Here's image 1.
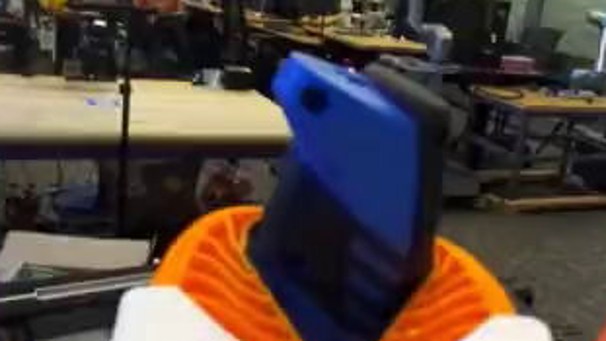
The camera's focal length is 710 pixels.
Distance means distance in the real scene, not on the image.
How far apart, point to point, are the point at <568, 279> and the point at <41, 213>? ~251 cm
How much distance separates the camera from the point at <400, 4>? ~459 cm
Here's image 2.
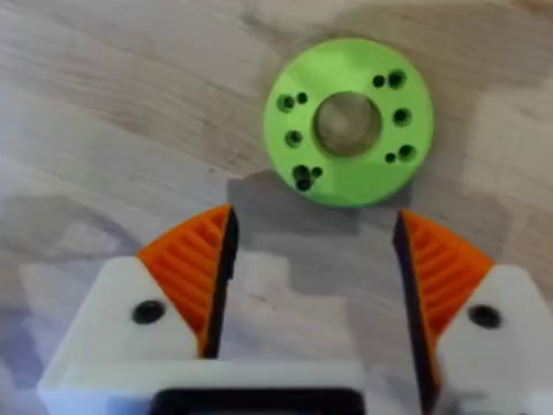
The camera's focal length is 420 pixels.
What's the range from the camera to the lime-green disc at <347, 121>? ~24 cm
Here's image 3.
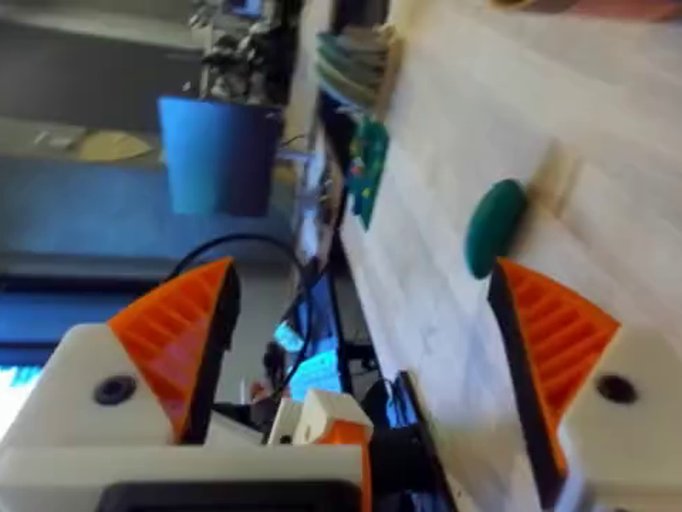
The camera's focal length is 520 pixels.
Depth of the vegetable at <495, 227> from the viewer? ~41 cm
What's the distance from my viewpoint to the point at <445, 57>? ~59 cm
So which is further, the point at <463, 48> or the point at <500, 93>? the point at <463, 48>
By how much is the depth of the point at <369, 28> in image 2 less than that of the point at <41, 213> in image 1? 244 cm
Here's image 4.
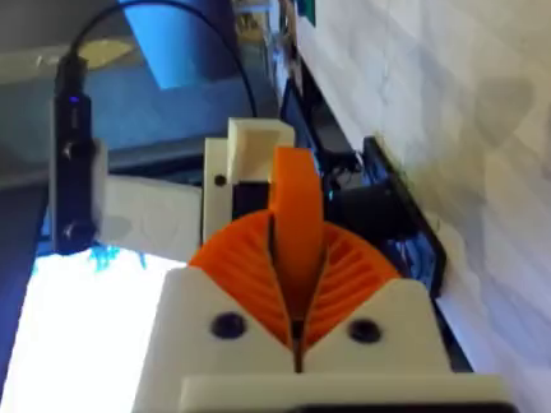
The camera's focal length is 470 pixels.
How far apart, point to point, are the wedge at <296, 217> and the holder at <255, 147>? ~12 cm
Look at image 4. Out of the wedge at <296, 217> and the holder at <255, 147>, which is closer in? the wedge
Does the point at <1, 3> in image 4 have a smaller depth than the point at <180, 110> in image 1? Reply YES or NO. NO
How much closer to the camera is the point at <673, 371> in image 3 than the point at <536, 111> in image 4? 10 cm
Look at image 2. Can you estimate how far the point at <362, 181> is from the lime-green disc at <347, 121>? ~4 cm
